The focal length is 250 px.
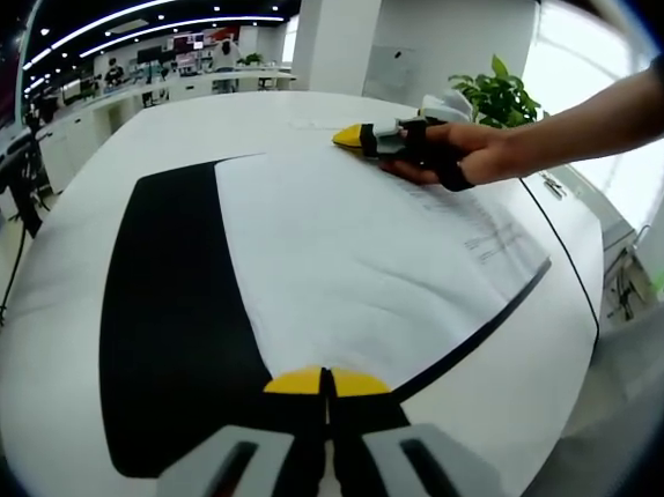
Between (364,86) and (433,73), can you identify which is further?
(364,86)

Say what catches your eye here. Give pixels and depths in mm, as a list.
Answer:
- blank page [356,245]: 193 mm

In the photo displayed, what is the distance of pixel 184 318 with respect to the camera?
12.6cm

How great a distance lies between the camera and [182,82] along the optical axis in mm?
1437

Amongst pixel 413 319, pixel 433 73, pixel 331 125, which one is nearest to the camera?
pixel 413 319

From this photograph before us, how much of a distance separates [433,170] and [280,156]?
7.70 inches

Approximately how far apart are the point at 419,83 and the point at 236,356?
3.28 metres

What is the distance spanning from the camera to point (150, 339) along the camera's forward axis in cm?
11.0

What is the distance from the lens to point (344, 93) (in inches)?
100.91

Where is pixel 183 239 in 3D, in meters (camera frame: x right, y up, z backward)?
(-0.122, 0.008, -0.174)

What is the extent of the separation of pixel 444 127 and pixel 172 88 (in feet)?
7.45

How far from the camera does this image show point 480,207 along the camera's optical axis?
0.948 ft

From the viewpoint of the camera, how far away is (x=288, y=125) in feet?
1.42

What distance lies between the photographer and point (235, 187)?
0.777ft

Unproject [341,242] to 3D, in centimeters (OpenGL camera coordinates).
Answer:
(0.8, 0.5, -19.3)

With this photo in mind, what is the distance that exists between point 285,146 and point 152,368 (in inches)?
13.15

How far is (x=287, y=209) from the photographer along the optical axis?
8.54 inches

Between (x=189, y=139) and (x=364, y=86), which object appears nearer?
(x=189, y=139)
